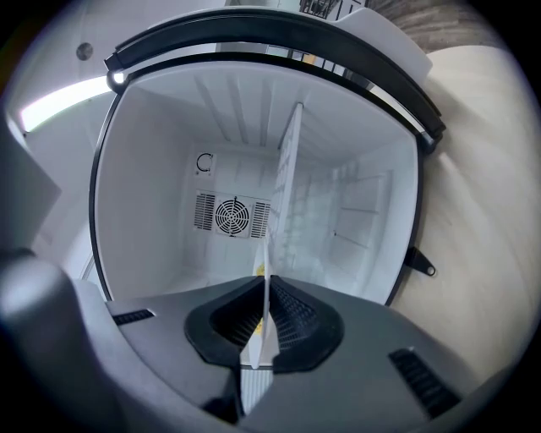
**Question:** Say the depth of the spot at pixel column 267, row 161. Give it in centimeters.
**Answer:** about 29.5 cm

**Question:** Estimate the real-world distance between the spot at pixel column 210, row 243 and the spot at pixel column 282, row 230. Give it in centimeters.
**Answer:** about 24.4 cm

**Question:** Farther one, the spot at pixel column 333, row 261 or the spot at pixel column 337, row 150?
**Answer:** the spot at pixel column 333, row 261

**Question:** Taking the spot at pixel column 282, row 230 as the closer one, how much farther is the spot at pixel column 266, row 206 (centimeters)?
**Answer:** about 16.8 cm

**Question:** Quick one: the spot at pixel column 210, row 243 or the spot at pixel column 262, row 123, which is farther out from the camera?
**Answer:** the spot at pixel column 210, row 243

